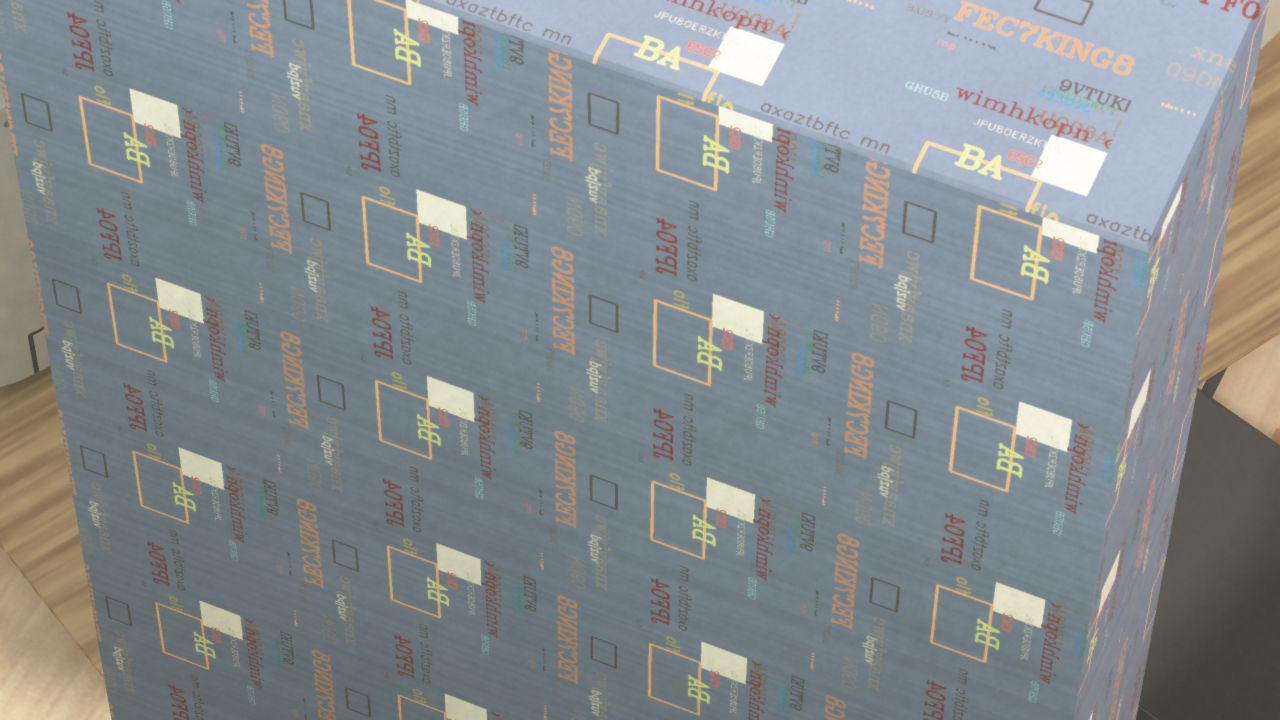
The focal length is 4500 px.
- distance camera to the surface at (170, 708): 877 millimeters
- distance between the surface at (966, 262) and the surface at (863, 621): 106 millimeters
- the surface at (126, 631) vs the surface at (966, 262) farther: The surface at (126, 631)
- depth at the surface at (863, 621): 748 millimeters
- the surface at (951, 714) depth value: 759 millimeters
